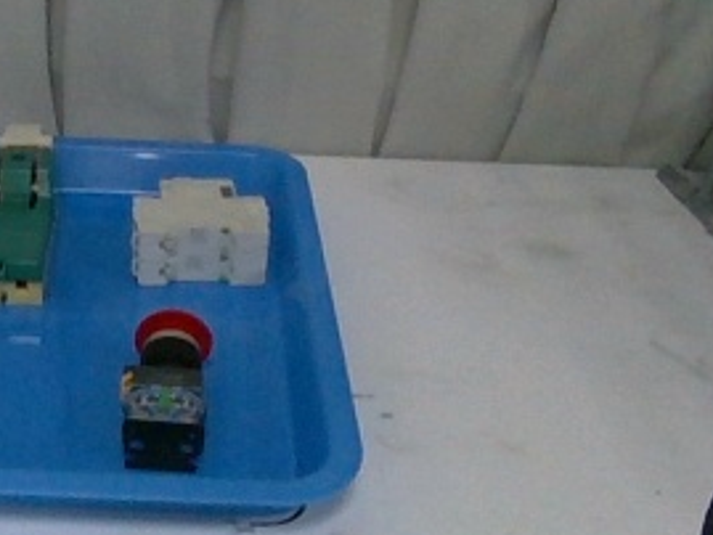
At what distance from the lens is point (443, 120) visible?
2.449 feet

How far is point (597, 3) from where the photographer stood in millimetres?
695

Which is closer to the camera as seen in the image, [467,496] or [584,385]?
[467,496]

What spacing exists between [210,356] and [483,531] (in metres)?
0.161

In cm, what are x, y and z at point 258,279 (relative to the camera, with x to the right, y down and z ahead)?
(-5.6, 0.7, 59.9)

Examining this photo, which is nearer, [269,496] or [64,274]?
[269,496]

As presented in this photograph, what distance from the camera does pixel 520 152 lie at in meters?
0.768

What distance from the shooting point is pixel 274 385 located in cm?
52.9

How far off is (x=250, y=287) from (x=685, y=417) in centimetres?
23.1

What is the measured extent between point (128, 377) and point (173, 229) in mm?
131

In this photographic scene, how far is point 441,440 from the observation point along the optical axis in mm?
515

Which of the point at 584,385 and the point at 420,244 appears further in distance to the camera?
the point at 420,244

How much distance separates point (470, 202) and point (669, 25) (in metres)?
0.168

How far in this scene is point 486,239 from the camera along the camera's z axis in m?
0.686

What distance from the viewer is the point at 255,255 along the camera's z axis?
591mm

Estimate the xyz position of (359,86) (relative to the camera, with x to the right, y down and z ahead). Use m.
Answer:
(0.000, -0.123, 0.726)

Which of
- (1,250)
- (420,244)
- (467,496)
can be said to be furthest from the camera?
(420,244)

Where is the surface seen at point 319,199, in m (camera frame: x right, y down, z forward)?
(-0.026, -0.045, 0.706)

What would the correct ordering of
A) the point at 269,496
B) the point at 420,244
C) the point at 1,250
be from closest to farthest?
the point at 269,496 < the point at 1,250 < the point at 420,244

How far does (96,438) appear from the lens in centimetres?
47.5

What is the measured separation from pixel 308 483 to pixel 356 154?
1.199ft

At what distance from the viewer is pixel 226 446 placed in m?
0.486

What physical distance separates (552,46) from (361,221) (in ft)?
0.551
